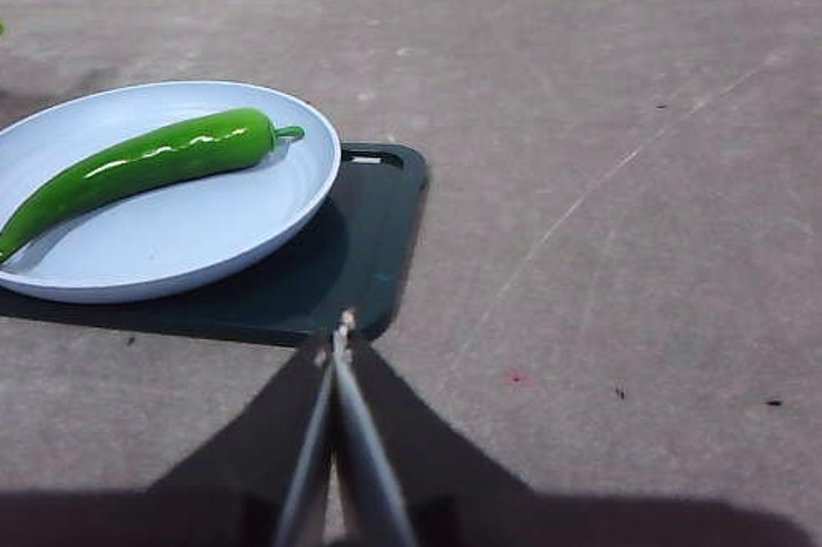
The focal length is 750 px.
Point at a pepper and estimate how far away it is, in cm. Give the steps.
Position in the image: (227, 140)
Edges: (4, 226), (268, 121)
Size in pixels = sqrt((268 - 4)^2 + (226 - 121)^2) = 284 px
Physical size ≈ 14.1 cm
Depth = focal length * physical size / size in pixels = 750 * 14.1 / 284 = 37.2 cm
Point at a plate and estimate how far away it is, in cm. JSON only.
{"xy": [167, 240], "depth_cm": 36.7}
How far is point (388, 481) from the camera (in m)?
0.082
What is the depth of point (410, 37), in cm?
58.9
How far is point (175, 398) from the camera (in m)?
0.289
